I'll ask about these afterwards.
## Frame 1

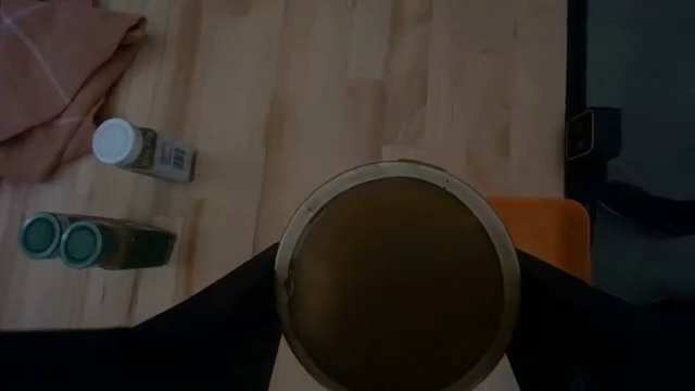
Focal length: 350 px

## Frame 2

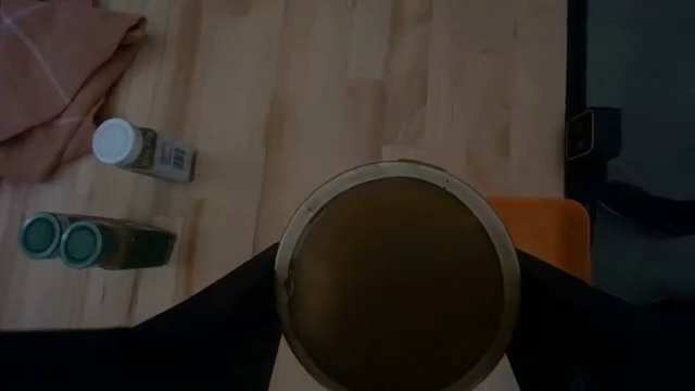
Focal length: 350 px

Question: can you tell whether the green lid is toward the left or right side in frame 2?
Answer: left

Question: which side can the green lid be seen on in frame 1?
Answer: left

